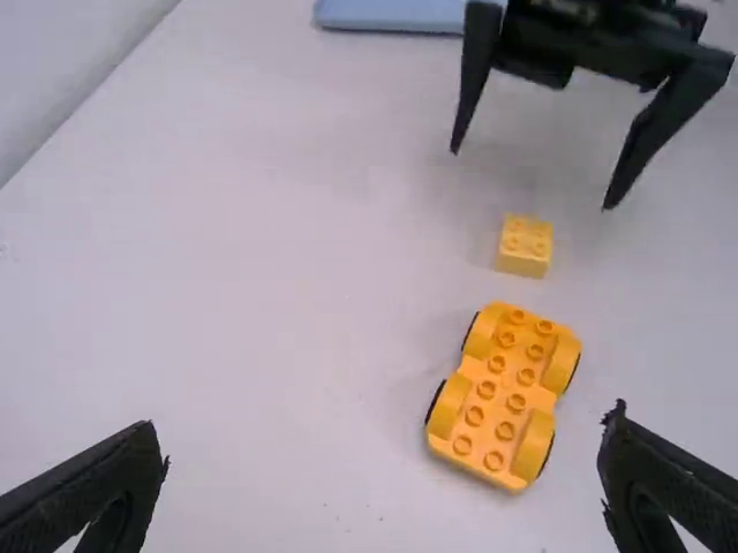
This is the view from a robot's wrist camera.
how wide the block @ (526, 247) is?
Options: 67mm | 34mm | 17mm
34mm
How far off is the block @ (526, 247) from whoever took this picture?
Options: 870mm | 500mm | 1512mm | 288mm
288mm
